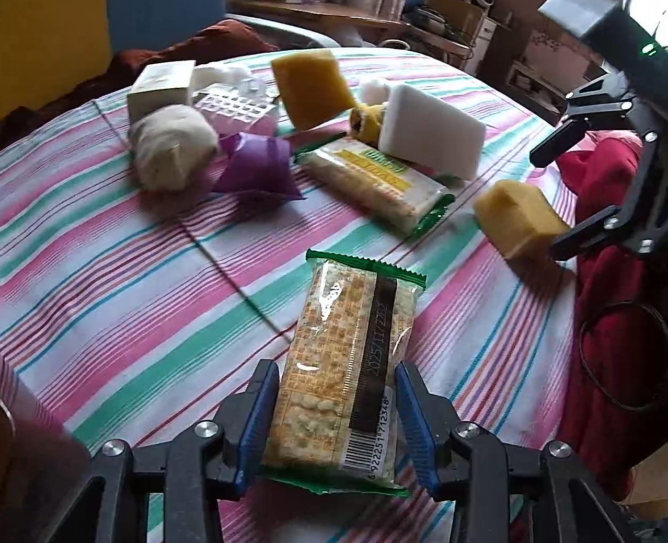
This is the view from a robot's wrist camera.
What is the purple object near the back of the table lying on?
The striped cloth
How far is the striped desk at x=91, y=295 from me, looking through this camera?
13.5 centimetres, roughly.
Depth to the surface at x=241, y=431, please.
Approximately 7.2 centimetres.
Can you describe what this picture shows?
A gripper reaches around a clear packet on a table with a striped cloth, with other small objects nearby and a second robot arm at the right.
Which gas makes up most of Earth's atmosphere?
Nitrogen
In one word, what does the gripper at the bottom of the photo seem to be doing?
Grasping
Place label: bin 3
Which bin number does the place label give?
Bin 3
